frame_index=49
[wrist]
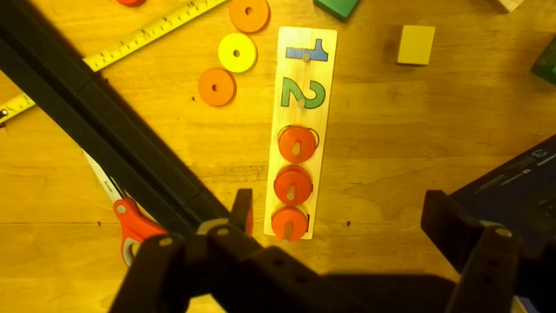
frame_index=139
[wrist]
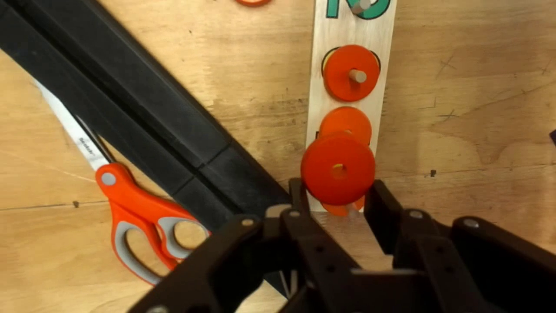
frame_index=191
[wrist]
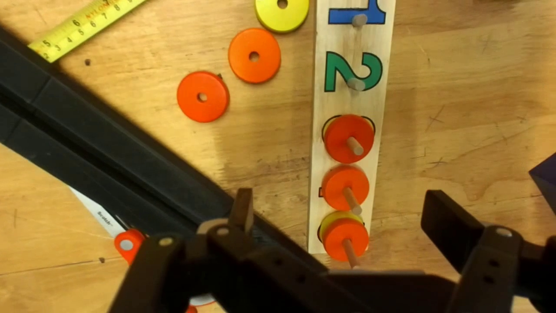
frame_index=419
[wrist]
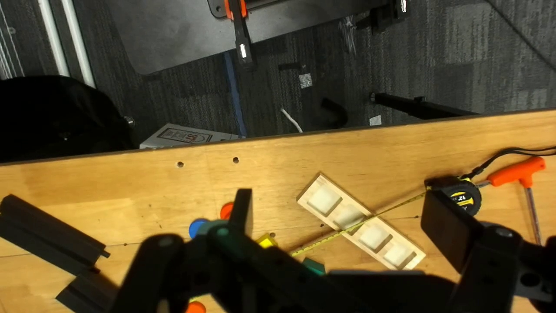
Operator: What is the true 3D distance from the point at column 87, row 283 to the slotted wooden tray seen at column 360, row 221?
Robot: 16.5 in.
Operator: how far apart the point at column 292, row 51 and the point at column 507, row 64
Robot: 34.4 in.
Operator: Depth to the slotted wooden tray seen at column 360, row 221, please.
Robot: 18.8 in.
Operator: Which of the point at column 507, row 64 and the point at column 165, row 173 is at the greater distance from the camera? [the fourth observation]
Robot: The point at column 507, row 64.
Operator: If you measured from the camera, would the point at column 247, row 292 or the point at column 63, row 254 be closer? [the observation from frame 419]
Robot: The point at column 247, row 292.
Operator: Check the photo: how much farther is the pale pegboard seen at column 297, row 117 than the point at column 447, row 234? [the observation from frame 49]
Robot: 7.0 in.
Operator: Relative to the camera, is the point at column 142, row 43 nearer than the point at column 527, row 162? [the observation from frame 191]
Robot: Yep.
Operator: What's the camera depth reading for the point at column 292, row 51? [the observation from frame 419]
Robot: 49.5 in.
